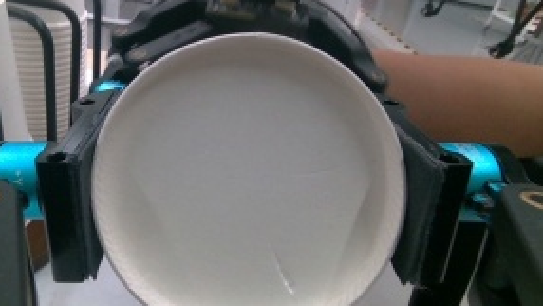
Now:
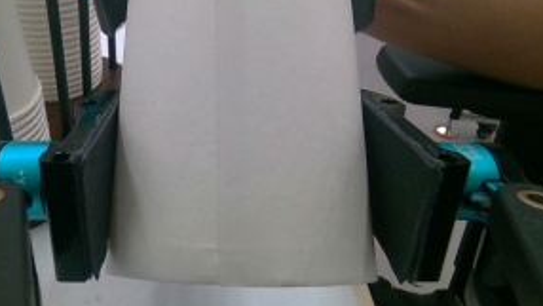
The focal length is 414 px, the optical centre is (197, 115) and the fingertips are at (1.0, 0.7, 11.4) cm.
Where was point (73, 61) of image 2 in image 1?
[62, 115]
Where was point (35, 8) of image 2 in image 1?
[32, 68]
